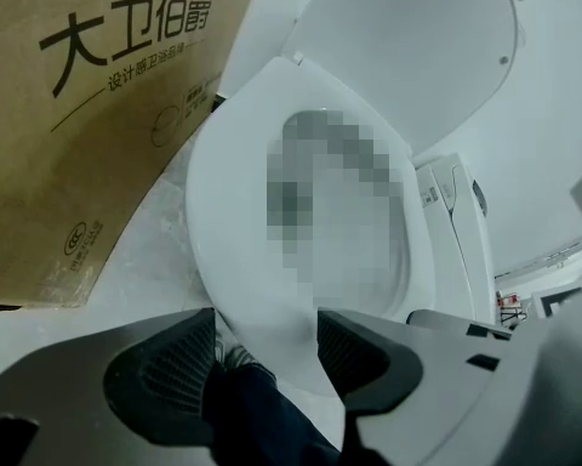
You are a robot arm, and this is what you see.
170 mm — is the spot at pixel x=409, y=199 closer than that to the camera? No.
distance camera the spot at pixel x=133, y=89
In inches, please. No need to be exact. 6 in.
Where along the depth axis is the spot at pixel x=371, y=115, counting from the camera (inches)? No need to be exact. 11 in.
